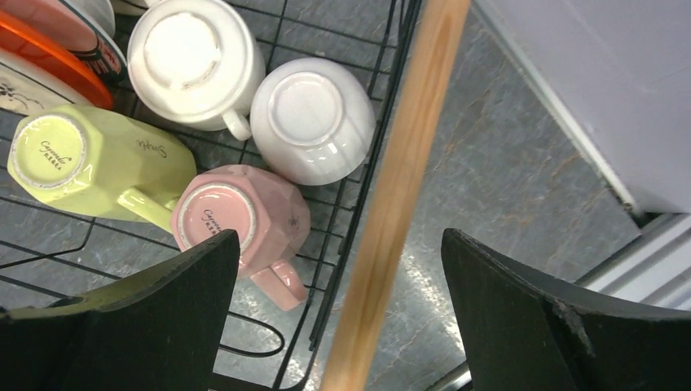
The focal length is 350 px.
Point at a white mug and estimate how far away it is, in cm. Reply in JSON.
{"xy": [313, 120], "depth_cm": 27.2}
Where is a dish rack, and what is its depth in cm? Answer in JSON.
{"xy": [68, 252], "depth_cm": 35.0}
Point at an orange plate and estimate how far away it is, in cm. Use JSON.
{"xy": [22, 41], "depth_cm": 24.0}
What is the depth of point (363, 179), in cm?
33.1
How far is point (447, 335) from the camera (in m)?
0.338
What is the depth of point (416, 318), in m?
0.339
